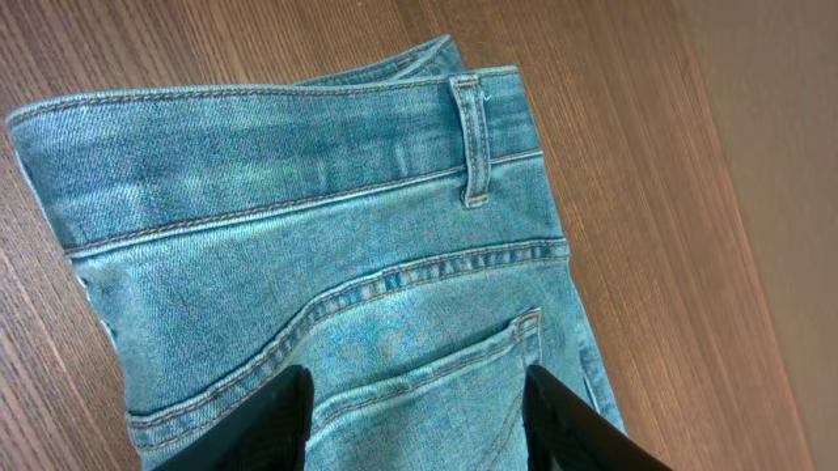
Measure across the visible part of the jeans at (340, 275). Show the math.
Physical span ≈ 23.2 cm
Edge pixels: (97, 314), (565, 239)
Apparent span = √((565 − 97)² + (314 − 239)²) = 474 px
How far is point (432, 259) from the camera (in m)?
0.214
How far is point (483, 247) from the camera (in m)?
0.230
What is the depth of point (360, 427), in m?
0.187
